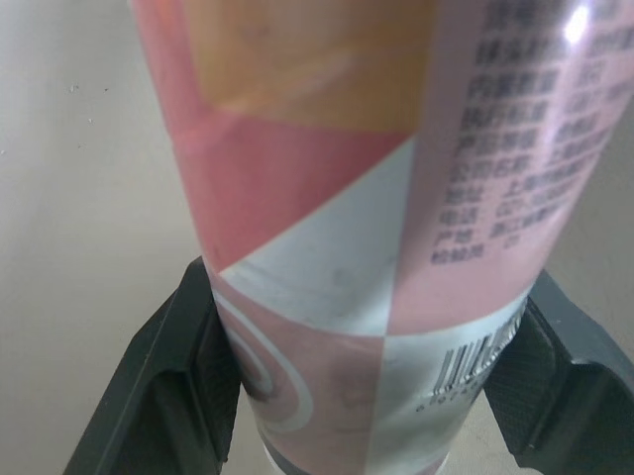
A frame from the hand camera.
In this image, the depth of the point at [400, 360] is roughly 54 mm.
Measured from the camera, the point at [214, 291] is 62 mm away.
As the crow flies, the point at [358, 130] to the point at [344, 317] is 24 mm.
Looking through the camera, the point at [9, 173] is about 134 mm away.
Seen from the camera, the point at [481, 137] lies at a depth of 42 mm.
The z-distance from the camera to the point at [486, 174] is 45 mm.
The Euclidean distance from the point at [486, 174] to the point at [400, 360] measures 27 mm.
